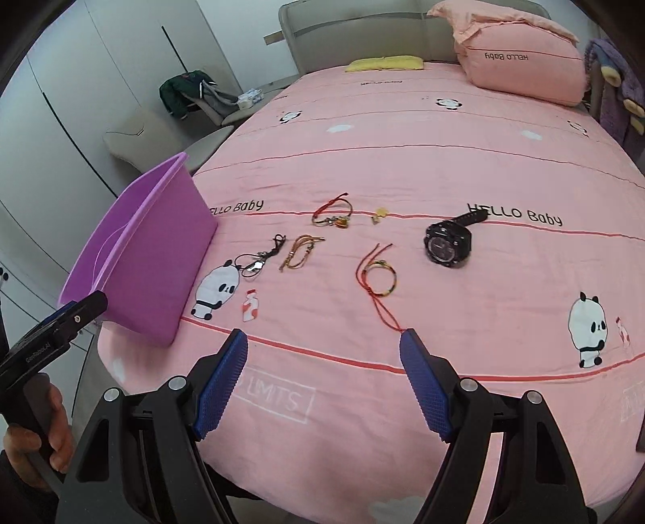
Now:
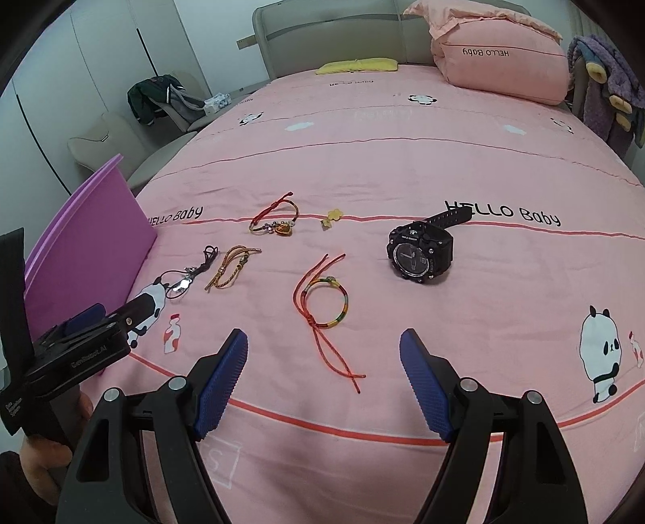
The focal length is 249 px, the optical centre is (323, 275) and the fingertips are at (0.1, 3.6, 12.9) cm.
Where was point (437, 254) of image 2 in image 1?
[460, 246]
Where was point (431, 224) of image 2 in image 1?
[456, 223]
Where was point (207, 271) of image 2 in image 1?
[277, 254]
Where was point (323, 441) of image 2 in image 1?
[382, 377]
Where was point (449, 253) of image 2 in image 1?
[468, 245]
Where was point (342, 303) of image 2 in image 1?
[392, 279]
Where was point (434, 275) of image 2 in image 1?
[458, 261]
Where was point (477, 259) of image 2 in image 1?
[490, 250]
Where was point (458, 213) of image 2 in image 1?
[477, 214]
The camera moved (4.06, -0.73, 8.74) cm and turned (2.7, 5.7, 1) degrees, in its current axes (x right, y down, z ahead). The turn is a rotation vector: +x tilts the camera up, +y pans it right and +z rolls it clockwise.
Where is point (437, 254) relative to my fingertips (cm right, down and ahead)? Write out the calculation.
Same point in image 1: (460, 246)
Lens distortion: too large to triangulate
Depth by eye ≈ 20.7 cm
Right of the camera ≈ 10.2 cm
Down from the camera ≈ -1.9 cm
Offset = (right, down, depth) − fingertips = (10.2, -1.9, 20.7) − (0.1, 3.6, 12.9) = (10.1, -5.5, 7.8) cm
Between the fingers? no
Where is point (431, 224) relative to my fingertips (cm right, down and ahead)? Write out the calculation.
Same point in image 1: (456, 223)
Lens distortion: too large to triangulate
Depth by eye ≈ 23.7 cm
Right of the camera ≈ 11.2 cm
Down from the camera ≈ -5.2 cm
Offset = (right, down, depth) − fingertips = (11.2, -5.2, 23.7) − (0.1, 3.6, 12.9) = (11.1, -8.8, 10.8) cm
Between the fingers? no
